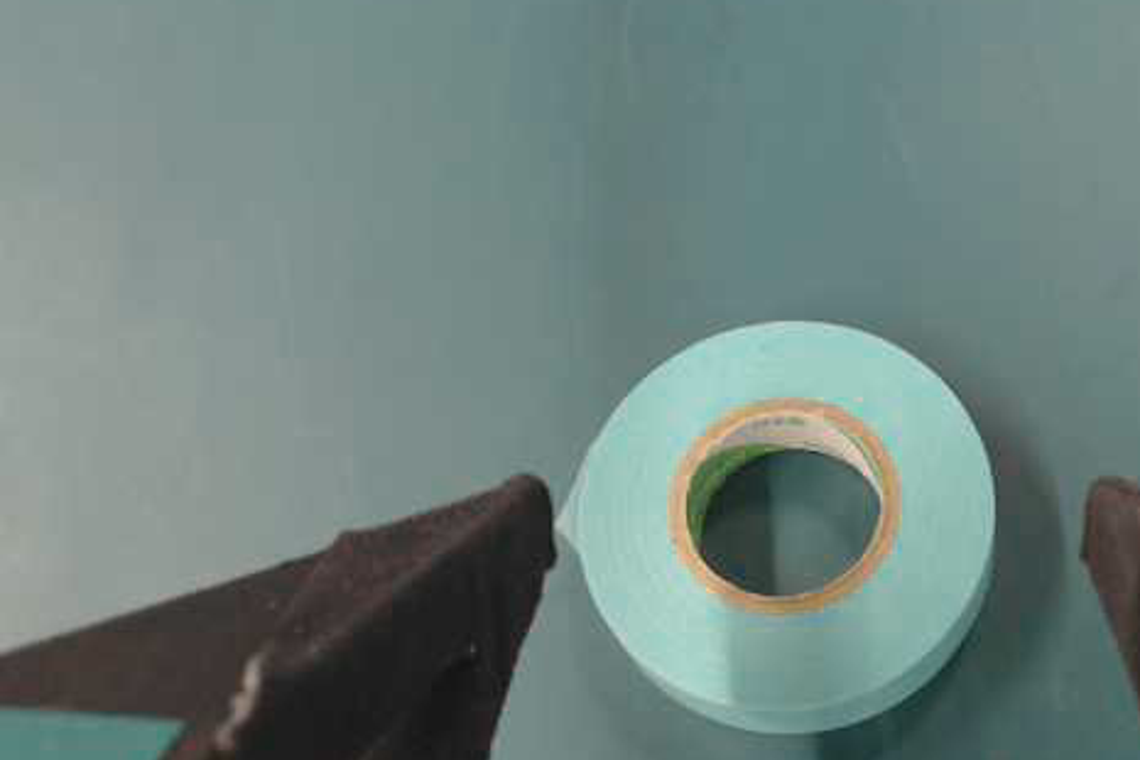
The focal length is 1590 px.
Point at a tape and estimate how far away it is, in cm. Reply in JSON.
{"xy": [820, 658], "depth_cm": 19.5}
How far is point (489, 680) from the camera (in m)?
0.137
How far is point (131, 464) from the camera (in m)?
0.227
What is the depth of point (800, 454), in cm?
21.6
